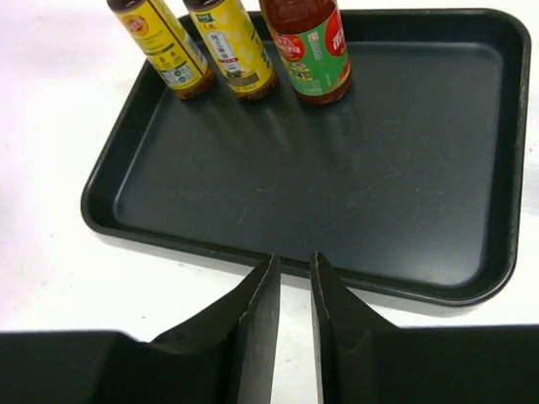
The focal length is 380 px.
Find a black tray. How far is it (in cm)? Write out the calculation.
Pixel: (395, 180)
Edges: (114, 128), (521, 161)
Size in pixels = √((521 - 114)² + (161 - 128)²) = 408 px
Physical size ≈ 33.8 cm
Depth = focal length × physical size / size in pixels = 380 × 33.8 / 408 = 31.5 cm
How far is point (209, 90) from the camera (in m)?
0.374
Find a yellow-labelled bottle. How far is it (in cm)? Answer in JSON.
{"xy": [136, 3], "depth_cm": 28.3}
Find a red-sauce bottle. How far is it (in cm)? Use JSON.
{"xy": [298, 5], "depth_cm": 24.3}
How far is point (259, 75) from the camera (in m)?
0.327
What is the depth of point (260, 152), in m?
0.331
